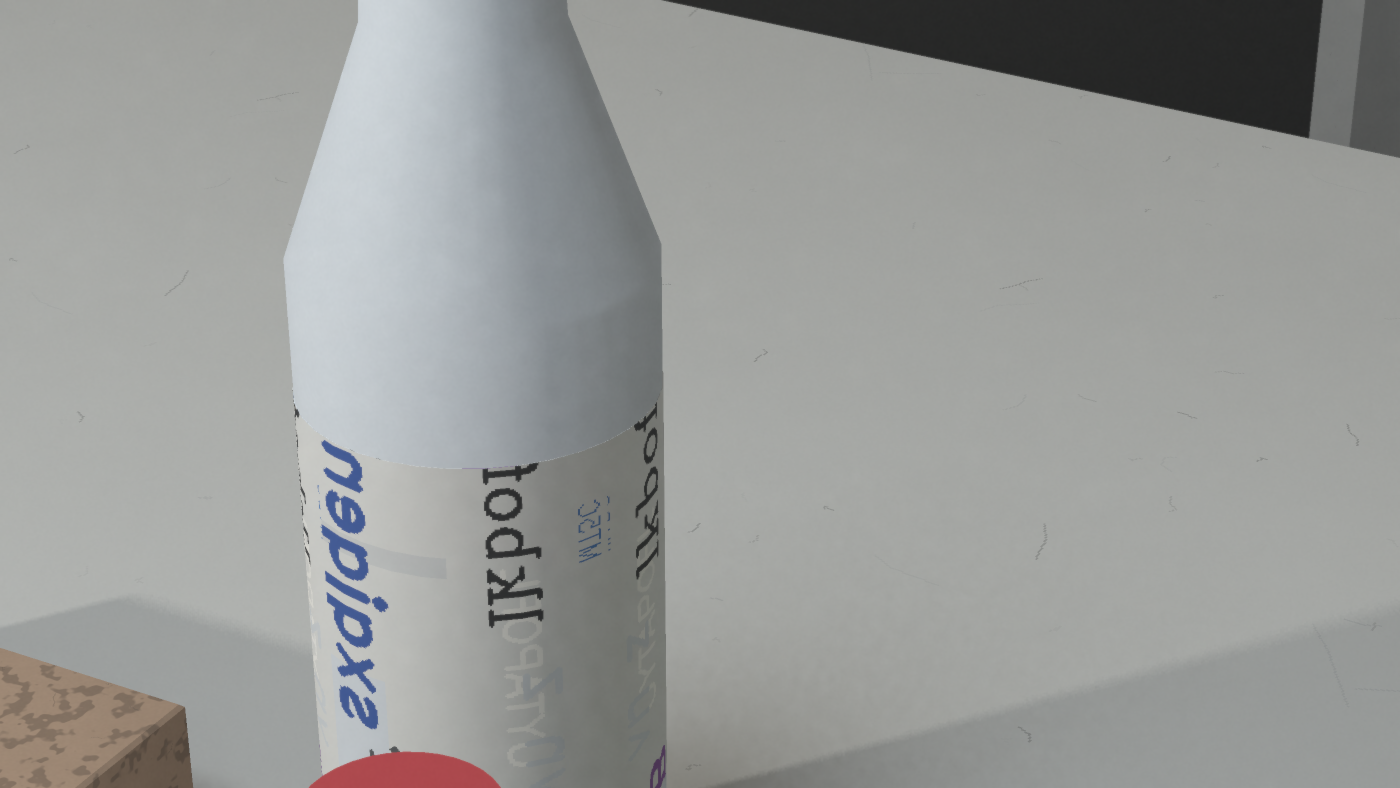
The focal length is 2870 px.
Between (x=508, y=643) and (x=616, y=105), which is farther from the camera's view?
(x=616, y=105)

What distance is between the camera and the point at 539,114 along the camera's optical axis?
16.93 inches

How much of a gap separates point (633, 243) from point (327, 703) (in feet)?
0.32

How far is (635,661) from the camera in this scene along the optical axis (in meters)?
0.47

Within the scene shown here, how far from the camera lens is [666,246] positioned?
79.4 cm

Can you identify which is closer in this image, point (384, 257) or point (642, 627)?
point (384, 257)

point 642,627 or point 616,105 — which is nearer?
point 642,627

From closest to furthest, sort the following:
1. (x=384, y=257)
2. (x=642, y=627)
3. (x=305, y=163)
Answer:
(x=384, y=257) → (x=642, y=627) → (x=305, y=163)

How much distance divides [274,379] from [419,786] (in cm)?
32.4

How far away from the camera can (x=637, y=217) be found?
0.45 meters

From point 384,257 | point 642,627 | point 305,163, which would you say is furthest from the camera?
point 305,163

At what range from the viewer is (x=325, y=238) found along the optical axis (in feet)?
1.44

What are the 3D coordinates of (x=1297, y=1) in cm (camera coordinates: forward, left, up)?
(362.2, -75.3, 49.5)

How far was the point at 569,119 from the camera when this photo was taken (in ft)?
1.42

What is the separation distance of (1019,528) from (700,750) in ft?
0.38

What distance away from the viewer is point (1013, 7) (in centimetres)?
360.5

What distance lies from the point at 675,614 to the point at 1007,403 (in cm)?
12.8

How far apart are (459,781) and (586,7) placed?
586 millimetres

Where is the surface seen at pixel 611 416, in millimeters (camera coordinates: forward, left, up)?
(448, 14, -4)

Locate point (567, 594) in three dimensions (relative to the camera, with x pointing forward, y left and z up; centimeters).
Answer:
(45.6, 2.1, -3.2)

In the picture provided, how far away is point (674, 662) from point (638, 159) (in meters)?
0.28

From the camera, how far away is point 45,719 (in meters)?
0.53

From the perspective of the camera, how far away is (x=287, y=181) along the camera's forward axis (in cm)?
83.5
